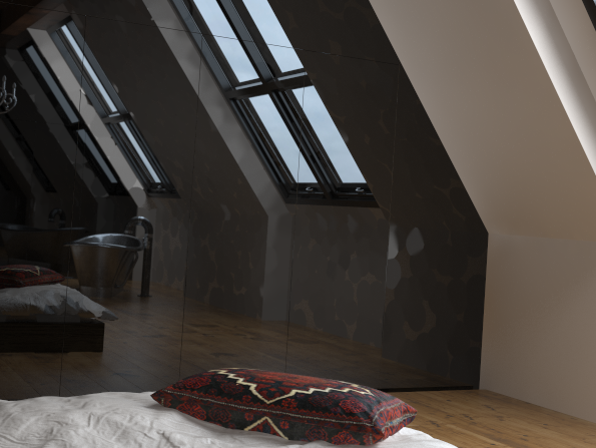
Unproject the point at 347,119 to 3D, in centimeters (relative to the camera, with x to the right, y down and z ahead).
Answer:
(29, -62, 533)

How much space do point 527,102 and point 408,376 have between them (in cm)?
185

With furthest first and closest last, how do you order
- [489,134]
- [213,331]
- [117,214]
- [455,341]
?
[455,341] > [489,134] > [213,331] > [117,214]

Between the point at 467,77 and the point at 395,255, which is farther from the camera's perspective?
the point at 395,255

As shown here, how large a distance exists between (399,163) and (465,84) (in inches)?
25.8

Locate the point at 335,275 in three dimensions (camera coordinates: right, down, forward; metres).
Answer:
(0.22, 0.30, 5.33)

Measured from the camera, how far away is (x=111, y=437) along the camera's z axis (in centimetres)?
246

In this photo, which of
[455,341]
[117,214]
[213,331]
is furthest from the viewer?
[455,341]

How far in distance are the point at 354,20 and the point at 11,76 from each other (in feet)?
6.83

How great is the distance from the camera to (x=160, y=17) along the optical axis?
472 centimetres

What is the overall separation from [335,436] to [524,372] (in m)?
3.27

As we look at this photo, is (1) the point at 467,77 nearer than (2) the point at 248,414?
No

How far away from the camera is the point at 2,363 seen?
173 inches

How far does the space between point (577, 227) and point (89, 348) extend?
281 cm

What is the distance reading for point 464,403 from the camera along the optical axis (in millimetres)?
5343

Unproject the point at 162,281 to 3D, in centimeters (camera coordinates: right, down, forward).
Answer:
(-73, 31, 479)

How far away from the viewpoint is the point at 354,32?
5328mm

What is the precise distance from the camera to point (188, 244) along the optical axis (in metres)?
4.86

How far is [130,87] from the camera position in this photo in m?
4.65

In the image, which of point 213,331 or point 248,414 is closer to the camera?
point 248,414

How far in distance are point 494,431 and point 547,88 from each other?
1.79 m

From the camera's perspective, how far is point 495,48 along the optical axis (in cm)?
480

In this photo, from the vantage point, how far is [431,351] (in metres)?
5.70
